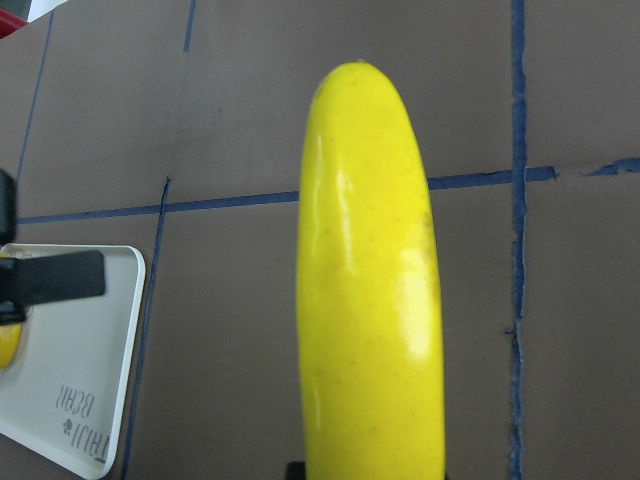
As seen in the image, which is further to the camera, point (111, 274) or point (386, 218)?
point (111, 274)

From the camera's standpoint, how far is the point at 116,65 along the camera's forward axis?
2.252ft

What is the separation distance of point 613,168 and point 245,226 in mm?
324

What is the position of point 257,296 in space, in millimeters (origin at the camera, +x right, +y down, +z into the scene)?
(-63, 57, 453)

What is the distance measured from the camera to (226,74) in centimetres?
54.2

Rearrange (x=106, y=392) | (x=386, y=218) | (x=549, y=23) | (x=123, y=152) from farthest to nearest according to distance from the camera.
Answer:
(x=123, y=152) → (x=106, y=392) → (x=549, y=23) → (x=386, y=218)

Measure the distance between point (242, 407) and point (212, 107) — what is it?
336 millimetres

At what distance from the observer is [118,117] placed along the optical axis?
0.655 metres

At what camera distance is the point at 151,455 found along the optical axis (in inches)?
19.32

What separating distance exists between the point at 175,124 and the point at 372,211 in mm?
516

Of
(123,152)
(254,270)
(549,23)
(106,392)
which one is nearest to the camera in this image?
(549,23)

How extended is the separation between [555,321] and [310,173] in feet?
0.806

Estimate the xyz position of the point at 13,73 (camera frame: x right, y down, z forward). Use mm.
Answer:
(-604, -324, 903)

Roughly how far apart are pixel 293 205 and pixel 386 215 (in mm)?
334

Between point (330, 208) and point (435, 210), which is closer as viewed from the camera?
point (330, 208)

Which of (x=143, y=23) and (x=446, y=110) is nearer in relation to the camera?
(x=446, y=110)

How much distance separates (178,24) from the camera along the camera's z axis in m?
0.617

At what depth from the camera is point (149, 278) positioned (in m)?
0.548

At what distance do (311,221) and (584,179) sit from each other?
0.860 ft

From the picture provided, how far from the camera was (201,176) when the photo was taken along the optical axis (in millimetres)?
532

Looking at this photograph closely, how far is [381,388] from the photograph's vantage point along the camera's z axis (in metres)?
0.107

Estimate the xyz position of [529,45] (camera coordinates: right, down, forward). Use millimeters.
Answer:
(158, -147, 351)

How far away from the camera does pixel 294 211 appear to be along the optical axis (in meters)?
0.448
